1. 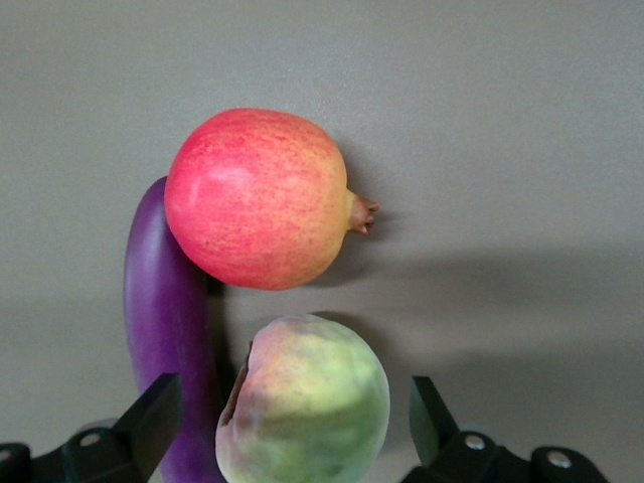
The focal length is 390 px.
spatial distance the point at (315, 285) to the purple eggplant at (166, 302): 74mm
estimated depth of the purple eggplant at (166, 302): 180mm
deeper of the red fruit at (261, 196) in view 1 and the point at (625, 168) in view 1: The point at (625, 168) in view 1
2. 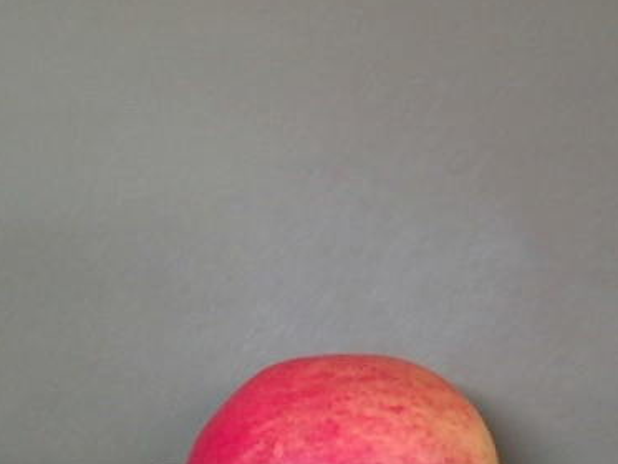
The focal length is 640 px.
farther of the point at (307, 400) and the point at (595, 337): The point at (595, 337)
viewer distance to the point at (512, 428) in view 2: 184mm
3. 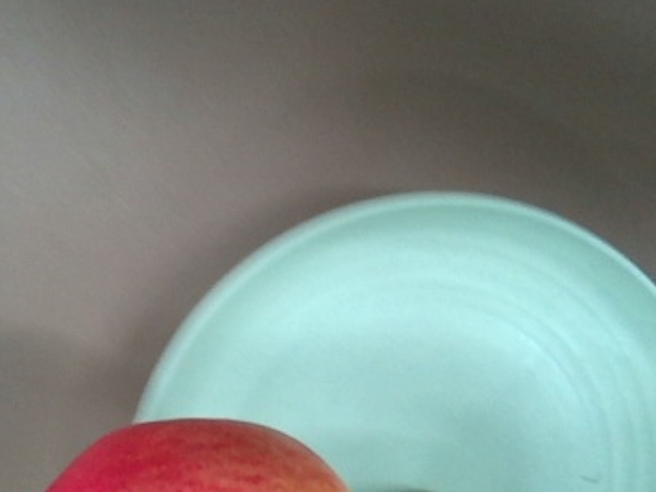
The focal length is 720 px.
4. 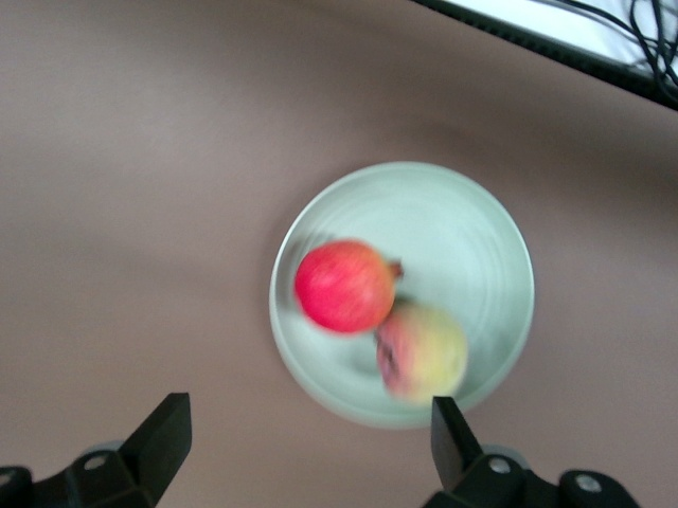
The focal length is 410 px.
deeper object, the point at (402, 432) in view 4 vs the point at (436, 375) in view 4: The point at (402, 432) in view 4
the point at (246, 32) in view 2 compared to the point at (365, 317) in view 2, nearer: The point at (365, 317) in view 2
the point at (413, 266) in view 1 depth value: 199mm
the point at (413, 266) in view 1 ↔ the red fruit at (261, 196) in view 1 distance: 95mm
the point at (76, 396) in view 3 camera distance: 261mm
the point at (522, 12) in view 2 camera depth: 219mm
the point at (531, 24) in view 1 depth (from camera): 181mm
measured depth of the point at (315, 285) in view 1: 208mm
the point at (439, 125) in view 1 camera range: 191mm
